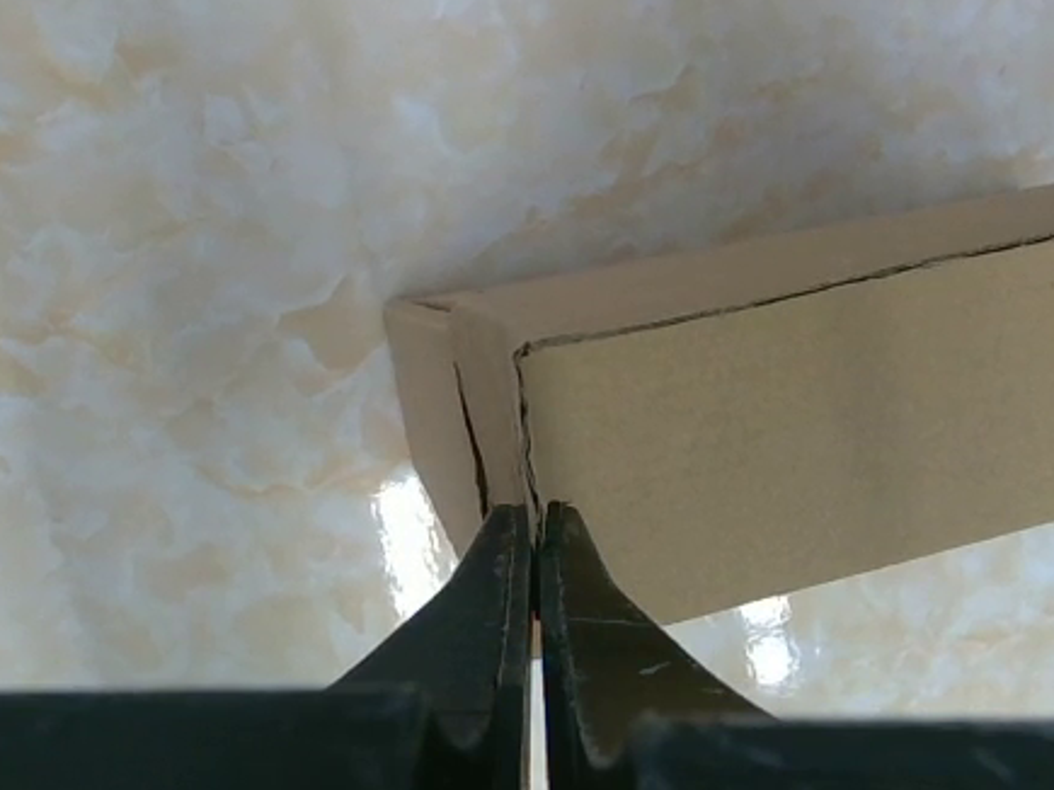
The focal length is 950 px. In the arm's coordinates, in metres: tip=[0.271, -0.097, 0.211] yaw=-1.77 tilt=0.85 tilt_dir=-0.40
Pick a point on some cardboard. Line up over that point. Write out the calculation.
Cardboard: at (781, 413)
Spot straight below the gripper: (443, 454)
Error right in the picture ≈ 0.047 m
Error up in the picture ≈ 0.018 m
Picture right, in the arm's axes = (cos(yaw), sin(yaw)) = (cos(-1.77), sin(-1.77)) = (-0.198, -0.980)
Picture up, in the arm's axes = (-sin(yaw), cos(yaw)) = (0.980, -0.198)
Move = error right · picture right + error up · picture up = 0.047 · (-0.198, -0.980) + 0.018 · (0.980, -0.198) = (0.008, -0.050) m
Goal = tip + move = (0.271, -0.097) + (0.008, -0.050) = (0.279, -0.147) m
Length of the move = √(0.008² + (-0.050)²) = 0.051 m
Lined up to begin with (within 0.02 m)? 0.051 ≥ 0.02, so no
